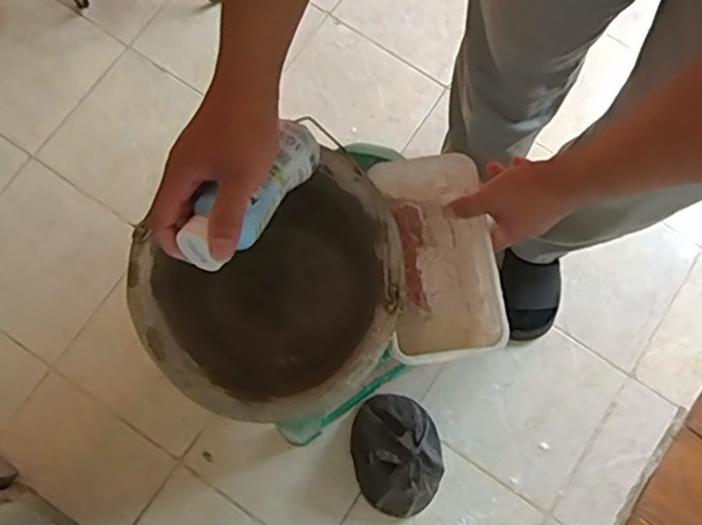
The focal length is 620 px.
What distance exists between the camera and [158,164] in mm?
1253

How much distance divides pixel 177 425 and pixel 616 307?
2.880ft

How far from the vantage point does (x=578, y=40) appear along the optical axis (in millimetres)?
735

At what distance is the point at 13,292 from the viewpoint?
122.4cm

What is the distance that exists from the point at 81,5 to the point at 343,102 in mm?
616

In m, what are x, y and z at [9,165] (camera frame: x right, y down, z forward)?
(-0.714, -0.202, 1.297)

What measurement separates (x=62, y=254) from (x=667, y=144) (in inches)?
44.32

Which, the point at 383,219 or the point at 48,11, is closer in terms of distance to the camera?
the point at 383,219

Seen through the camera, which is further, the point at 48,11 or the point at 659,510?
the point at 48,11

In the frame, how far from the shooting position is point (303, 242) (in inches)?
26.93

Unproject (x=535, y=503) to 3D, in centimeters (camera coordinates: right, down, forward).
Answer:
(33.6, 44.0, 113.2)

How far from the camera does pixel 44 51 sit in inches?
53.67

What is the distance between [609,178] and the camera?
483 millimetres

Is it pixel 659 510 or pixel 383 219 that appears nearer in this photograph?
pixel 383 219

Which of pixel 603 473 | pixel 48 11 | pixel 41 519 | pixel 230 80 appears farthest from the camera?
pixel 48 11

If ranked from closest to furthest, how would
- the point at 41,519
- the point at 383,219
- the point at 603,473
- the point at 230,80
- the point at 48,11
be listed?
the point at 230,80 → the point at 383,219 → the point at 41,519 → the point at 603,473 → the point at 48,11

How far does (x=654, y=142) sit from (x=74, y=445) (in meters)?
1.091

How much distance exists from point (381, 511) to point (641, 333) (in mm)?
615

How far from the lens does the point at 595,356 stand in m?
1.207

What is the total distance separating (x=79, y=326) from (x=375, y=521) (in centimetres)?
67.2

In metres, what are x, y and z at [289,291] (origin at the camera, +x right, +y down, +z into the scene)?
(-0.072, 0.033, 0.722)

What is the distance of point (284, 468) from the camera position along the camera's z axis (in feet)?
3.742

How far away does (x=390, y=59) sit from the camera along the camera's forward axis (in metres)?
1.372
